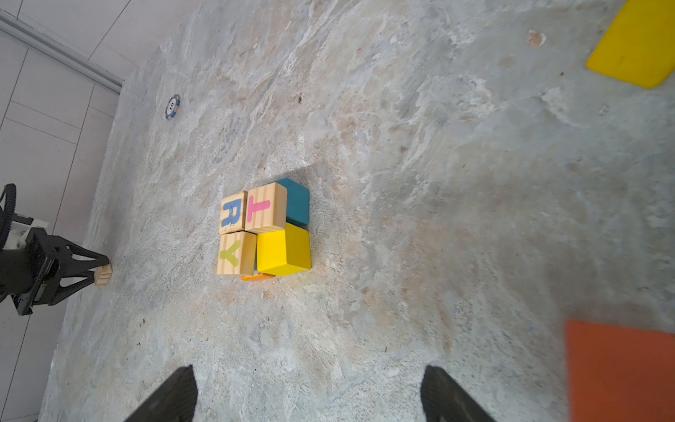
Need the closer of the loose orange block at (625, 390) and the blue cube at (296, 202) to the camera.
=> It looks like the loose orange block is nearer.
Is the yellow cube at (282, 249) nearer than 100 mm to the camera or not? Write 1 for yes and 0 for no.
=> 0
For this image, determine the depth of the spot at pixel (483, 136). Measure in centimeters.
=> Around 18 cm.
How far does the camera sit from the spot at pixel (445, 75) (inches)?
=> Estimated at 8 in.
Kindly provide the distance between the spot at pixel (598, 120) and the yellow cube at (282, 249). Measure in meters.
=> About 0.18 m.
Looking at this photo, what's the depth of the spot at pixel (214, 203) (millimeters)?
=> I'd say 312 mm.
